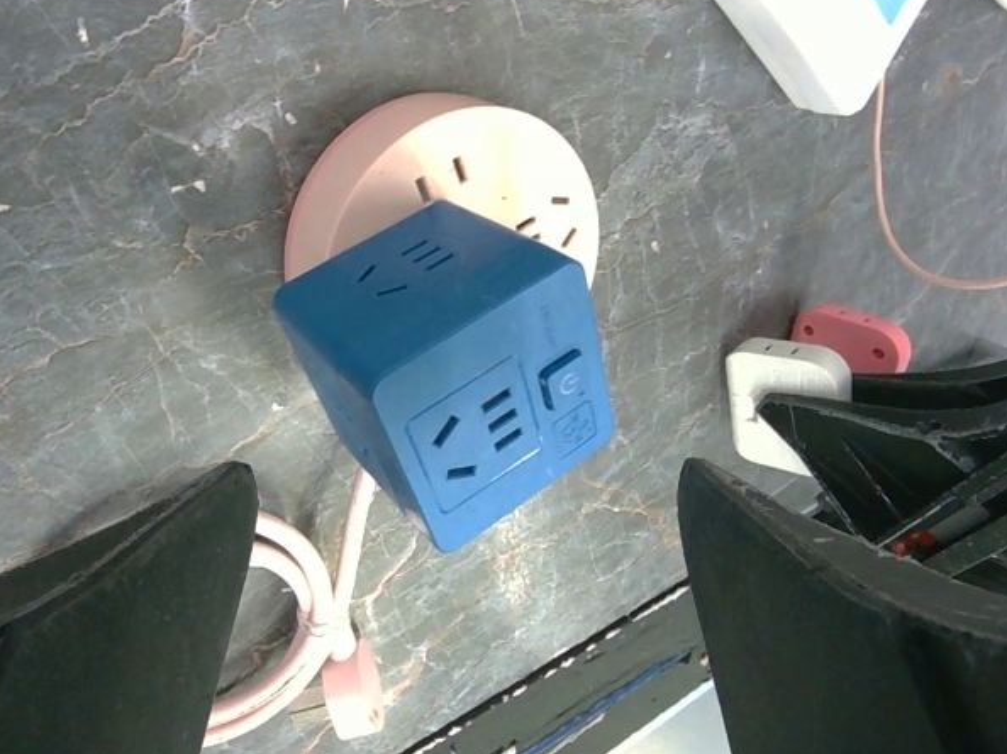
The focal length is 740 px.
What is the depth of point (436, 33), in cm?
21.7
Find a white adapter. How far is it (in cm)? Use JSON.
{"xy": [823, 24], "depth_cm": 26.4}
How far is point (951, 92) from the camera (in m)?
0.386
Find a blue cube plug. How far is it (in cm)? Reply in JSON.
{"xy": [438, 322], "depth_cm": 15.9}
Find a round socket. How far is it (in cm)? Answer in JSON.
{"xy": [463, 151], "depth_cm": 20.5}
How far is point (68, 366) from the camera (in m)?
0.199
